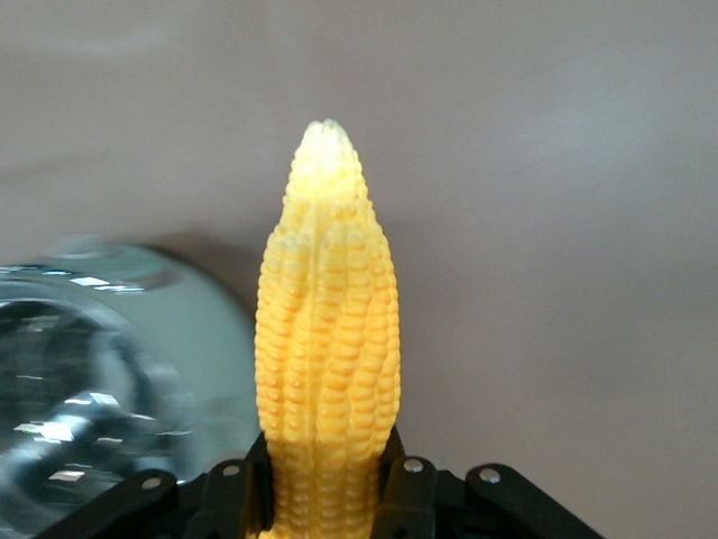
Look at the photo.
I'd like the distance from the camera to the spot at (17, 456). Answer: 13.9 in.
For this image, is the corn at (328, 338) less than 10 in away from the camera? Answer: Yes.
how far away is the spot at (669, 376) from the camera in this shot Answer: 13.4 in.
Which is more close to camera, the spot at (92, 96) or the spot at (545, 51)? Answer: The spot at (545, 51).
